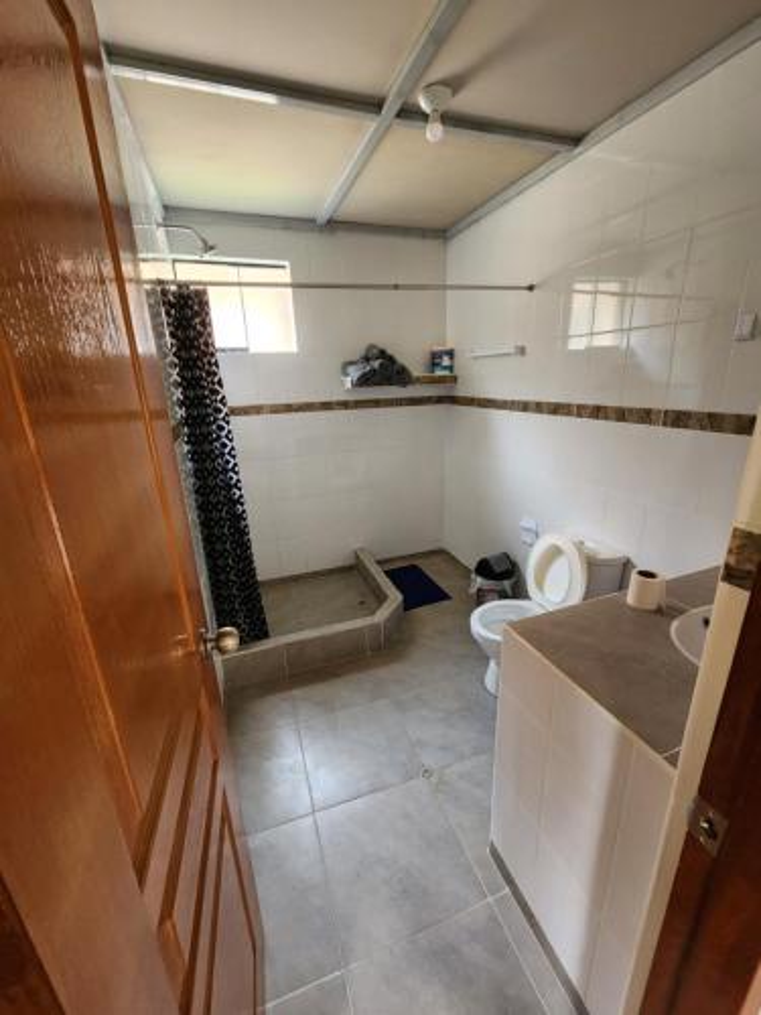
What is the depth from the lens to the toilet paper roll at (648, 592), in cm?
120.4
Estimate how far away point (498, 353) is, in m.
2.482
